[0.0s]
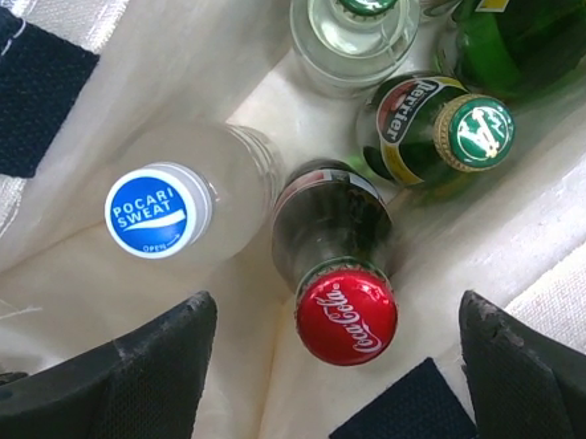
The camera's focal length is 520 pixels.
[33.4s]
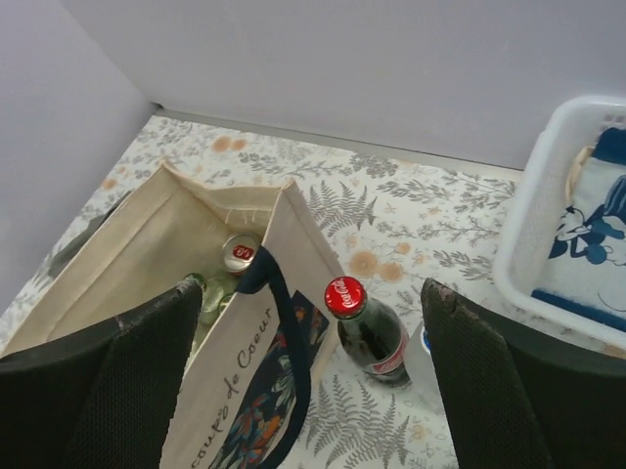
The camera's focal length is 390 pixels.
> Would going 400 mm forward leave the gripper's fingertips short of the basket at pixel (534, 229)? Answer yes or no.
no
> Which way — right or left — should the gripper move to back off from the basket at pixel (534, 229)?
left
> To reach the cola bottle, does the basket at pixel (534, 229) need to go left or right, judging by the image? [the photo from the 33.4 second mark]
left
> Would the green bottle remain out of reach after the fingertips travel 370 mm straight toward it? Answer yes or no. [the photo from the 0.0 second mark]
no
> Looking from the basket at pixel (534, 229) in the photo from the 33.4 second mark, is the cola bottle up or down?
down
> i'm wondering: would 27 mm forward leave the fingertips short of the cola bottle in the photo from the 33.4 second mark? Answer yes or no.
yes
